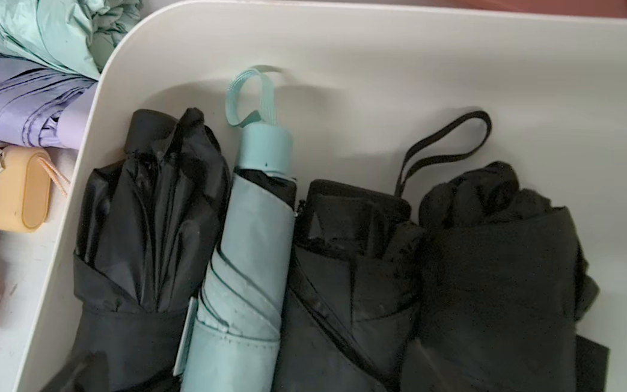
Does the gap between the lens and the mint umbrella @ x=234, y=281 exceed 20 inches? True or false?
false
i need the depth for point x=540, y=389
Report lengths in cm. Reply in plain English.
The camera sees point x=540, y=389 at a depth of 17.1 centimetres.
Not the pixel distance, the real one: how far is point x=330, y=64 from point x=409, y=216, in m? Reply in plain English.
The distance of point x=330, y=64 from point x=409, y=216 is about 0.088 metres.
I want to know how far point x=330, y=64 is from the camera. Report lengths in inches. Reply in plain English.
The z-distance from the camera to point x=330, y=64 is 9.0 inches.
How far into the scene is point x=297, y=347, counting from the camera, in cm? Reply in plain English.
In camera coordinates, point x=297, y=347 has a depth of 18.4 centimetres.
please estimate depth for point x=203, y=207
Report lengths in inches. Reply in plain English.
The range from the camera to point x=203, y=207 is 7.2 inches.
